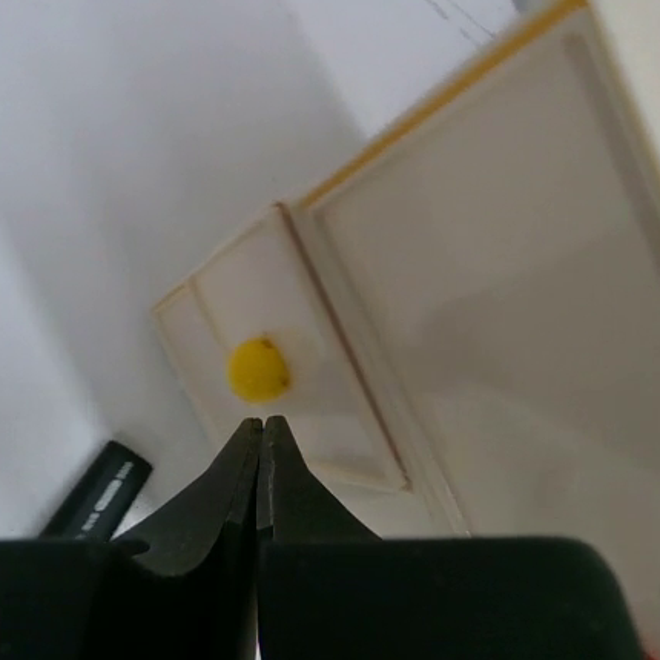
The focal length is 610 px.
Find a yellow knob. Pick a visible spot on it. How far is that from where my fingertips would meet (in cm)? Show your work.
Where the fingertips would meet: pixel (265, 429), depth: about 14.9 cm
Yellow knob: pixel (258, 369), depth: about 17.2 cm
Forward = object depth - fingertip depth = 17.2 - 14.9 = 2.3 cm
Right of the fingertips: about -0.3 cm
Down from the fingertips: about -1.4 cm
Total distance = sqrt(forward^2 + right^2 + down^2) = sqrt(2.3^2 + (-0.3)^2 + (-1.4)^2) = 2.7 cm
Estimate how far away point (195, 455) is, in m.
0.286
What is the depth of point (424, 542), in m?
0.034
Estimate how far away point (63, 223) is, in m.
0.272
